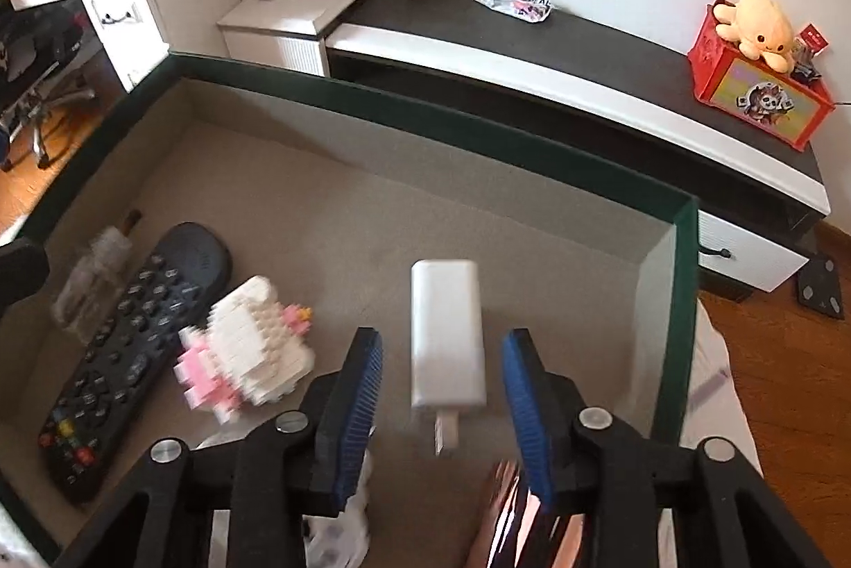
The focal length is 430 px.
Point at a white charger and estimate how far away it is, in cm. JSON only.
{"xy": [447, 335], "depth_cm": 13.3}
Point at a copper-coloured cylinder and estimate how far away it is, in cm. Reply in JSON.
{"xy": [528, 557], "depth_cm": 9.5}
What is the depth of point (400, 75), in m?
0.866
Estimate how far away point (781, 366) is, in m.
0.865
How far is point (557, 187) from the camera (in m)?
0.177
